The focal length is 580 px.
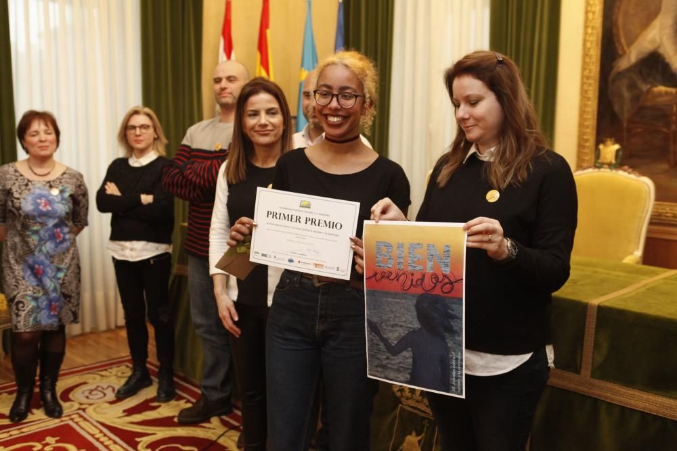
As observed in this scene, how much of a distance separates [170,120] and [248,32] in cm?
122

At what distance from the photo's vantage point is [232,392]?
3.28 meters

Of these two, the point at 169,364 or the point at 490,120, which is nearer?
the point at 490,120

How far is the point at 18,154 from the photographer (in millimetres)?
4367

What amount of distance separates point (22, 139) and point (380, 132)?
2722 millimetres

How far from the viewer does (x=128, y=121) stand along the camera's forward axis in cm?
345

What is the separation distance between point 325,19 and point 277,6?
616 millimetres

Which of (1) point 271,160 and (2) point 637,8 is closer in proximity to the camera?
(1) point 271,160

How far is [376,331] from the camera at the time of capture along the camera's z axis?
1463mm

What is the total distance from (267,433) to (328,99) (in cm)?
145

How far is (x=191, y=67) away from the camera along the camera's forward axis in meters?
5.13

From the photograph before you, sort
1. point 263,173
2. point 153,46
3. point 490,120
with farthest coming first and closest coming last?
point 153,46, point 263,173, point 490,120

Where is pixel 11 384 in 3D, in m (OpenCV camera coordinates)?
(-2.06, 1.00, 3.67)

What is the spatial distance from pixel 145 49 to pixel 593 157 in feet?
12.0

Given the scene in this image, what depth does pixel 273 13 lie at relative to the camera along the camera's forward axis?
19.2 ft

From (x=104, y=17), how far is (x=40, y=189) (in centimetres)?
223

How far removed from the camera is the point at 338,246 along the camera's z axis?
1.50m

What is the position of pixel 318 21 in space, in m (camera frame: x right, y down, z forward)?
(-0.19, -1.98, 5.64)

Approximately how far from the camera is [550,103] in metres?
3.92

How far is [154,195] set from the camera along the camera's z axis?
3.31 m

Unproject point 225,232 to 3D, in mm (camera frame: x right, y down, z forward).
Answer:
(-423, 28, 2189)

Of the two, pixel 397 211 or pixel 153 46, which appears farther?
pixel 153 46

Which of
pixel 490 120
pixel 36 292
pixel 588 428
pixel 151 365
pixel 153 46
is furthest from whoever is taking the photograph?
pixel 153 46
